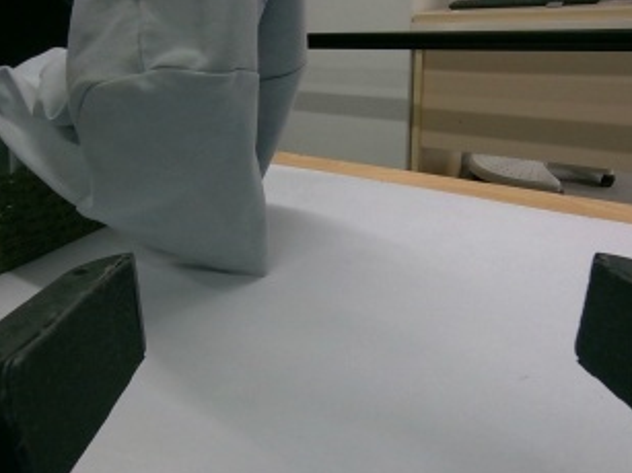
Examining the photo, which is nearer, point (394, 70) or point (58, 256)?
point (58, 256)

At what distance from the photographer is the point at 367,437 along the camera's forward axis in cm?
20.2

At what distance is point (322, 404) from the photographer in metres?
0.220

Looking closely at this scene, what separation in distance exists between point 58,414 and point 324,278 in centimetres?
25.9

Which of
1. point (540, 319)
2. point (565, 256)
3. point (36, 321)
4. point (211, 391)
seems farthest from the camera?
point (565, 256)

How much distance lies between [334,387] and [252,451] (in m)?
0.052

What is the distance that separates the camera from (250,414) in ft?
0.710

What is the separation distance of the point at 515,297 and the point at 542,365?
0.062 m

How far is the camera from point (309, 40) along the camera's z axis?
1.243 meters

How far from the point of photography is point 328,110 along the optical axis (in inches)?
63.78

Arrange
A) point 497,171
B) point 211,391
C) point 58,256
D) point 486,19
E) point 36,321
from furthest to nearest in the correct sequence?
1. point 497,171
2. point 486,19
3. point 58,256
4. point 211,391
5. point 36,321

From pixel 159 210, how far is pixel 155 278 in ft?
0.231

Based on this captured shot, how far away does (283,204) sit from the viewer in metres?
0.442

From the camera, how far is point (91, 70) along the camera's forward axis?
9.23 inches

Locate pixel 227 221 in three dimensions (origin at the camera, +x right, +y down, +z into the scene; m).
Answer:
(-0.056, -0.010, 0.287)

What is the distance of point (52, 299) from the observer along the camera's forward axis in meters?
0.072

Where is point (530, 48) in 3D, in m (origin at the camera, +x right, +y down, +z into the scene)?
(0.466, -0.410, 0.967)

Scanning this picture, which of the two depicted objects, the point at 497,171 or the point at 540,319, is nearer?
the point at 540,319

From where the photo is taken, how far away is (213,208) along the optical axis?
0.918 ft

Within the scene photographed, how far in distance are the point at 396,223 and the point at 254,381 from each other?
20.8 cm

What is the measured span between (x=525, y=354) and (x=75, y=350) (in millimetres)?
235

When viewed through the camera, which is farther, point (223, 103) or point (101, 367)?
point (223, 103)

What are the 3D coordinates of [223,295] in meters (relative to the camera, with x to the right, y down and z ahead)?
(-0.063, 0.040, 0.308)
